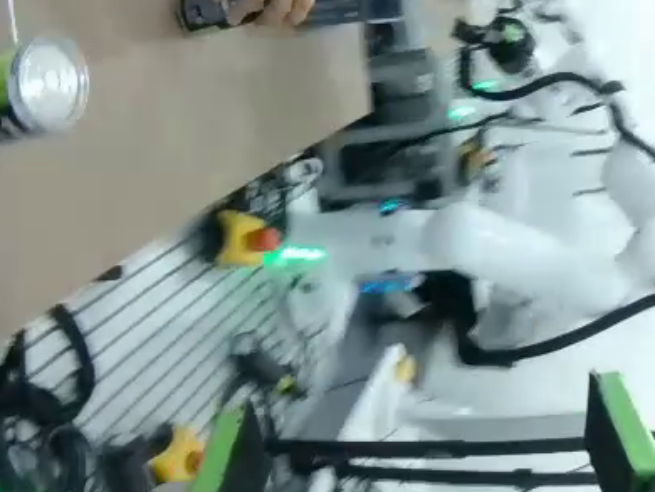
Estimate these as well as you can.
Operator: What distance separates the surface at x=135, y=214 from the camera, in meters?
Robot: 0.585 meters, roughly.
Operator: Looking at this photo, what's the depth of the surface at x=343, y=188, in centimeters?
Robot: Close to 324.7 centimeters.
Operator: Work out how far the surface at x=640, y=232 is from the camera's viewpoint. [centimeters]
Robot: It's roughly 92.0 centimeters from the lens.
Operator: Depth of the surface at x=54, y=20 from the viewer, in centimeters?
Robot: Somewhere near 47.6 centimeters.
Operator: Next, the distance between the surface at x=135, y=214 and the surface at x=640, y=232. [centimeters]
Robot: Roughly 78.8 centimeters.
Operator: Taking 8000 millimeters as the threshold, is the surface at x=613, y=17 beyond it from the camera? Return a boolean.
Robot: False
